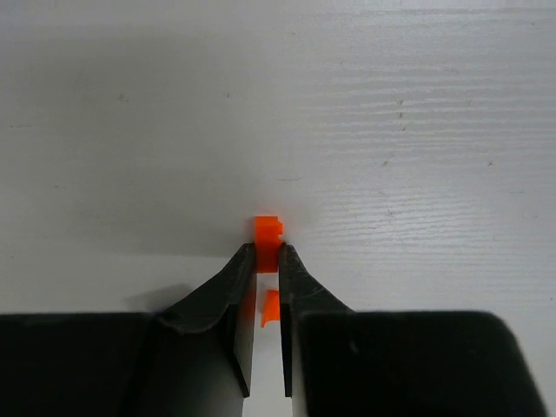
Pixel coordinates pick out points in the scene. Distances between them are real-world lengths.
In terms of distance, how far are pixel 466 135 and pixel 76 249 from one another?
168 mm

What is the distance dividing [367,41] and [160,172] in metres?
0.089

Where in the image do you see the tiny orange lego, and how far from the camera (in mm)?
(268, 228), 143 mm

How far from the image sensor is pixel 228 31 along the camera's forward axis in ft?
0.366

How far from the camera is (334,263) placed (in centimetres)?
15.5

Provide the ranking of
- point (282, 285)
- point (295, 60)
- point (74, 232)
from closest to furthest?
point (282, 285)
point (295, 60)
point (74, 232)

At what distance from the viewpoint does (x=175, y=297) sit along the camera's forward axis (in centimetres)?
16.0

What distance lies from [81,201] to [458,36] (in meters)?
0.153

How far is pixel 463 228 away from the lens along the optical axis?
0.489 feet

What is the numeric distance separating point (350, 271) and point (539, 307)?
0.104 meters

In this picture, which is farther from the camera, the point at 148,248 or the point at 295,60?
the point at 148,248

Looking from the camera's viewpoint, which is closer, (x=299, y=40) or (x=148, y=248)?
(x=299, y=40)

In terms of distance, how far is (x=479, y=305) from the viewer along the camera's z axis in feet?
0.557

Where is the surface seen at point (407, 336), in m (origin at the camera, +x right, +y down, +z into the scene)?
(0.012, 0.012, 0.032)

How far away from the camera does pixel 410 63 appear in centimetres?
11.8

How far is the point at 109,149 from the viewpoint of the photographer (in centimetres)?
12.8

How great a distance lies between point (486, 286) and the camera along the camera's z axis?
0.164 m

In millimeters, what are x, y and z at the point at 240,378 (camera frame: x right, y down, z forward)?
(-9, 37, 75)
